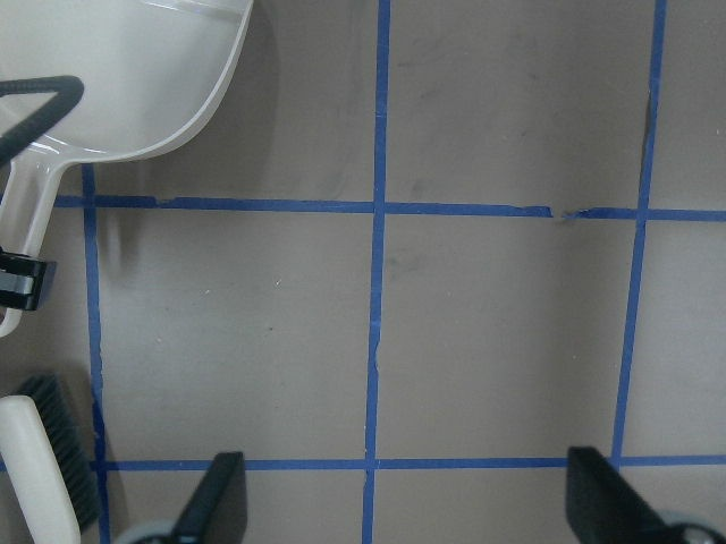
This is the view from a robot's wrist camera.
Measured sideways from the fingers, the position of the white dustpan is 7.3 inches left.
Depth-wise, along the approach, the white dustpan lies in front of the fingers by 11.3 inches.
